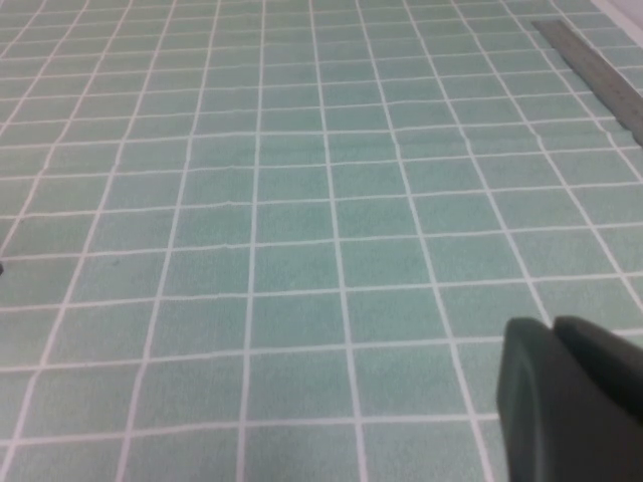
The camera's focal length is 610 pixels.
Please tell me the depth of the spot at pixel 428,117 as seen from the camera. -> ~17.9 in
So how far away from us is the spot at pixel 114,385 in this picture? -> ~11.0 in
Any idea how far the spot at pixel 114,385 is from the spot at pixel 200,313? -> ~2.1 in
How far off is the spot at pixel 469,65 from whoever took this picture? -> ~20.5 in
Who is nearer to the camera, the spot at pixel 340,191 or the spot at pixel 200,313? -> the spot at pixel 200,313
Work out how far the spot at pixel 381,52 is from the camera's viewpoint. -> ~21.5 in
